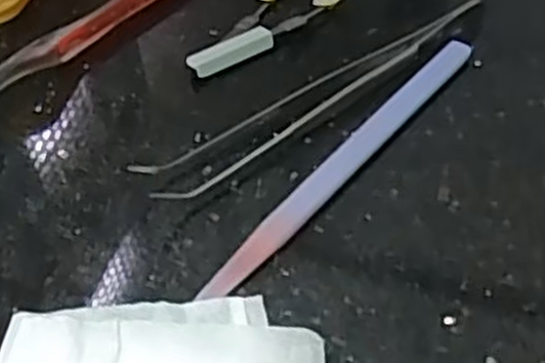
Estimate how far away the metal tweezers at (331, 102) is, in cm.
27.8
